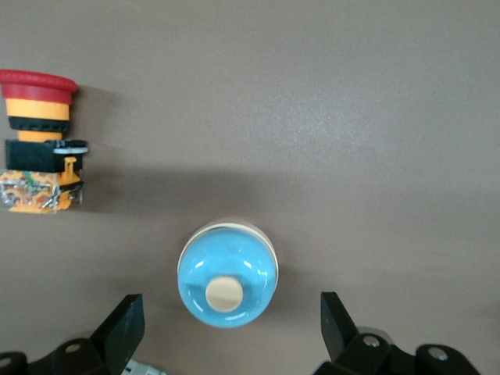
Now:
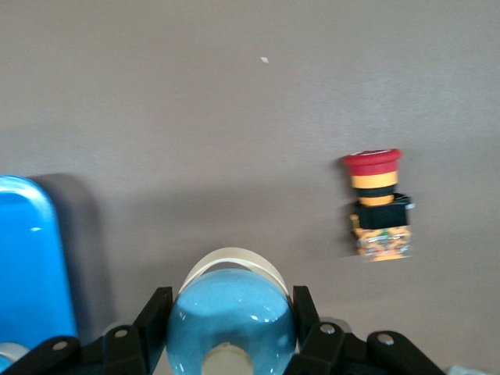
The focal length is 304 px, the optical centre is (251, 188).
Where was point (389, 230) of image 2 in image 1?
[32, 176]
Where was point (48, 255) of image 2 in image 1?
out of view
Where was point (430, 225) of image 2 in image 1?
[125, 190]
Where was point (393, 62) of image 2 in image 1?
out of view
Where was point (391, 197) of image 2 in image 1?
[48, 135]
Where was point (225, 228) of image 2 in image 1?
out of view
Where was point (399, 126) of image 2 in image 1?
[107, 61]
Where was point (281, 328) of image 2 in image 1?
moved
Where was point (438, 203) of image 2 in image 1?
[138, 165]
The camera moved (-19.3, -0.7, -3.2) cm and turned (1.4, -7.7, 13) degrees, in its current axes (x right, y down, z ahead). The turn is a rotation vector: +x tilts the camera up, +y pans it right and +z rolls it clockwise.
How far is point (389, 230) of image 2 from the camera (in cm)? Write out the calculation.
In image 1: (32, 176)
Lens distortion: small
Corrected for the turn = (32, 176) rotated by (-1.4, 7.7, -13) degrees = (92, 225)
Parallax in x = 92 - 389 = -297 px
Pixels from centre = 92 - 251 = -159 px
Depth = (focal length × move right - pixels from centre × move ahead) / parallax = (304 × (-19.3) - (-159) × (-3.2)) / (-297) = (-5867.2 - 508.8) / (-297) = -6376 / (-297) = 21.5 cm
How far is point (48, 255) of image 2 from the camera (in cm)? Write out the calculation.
In image 1: out of view, so can't triangulate
Estimated depth ≈ 23.4 cm
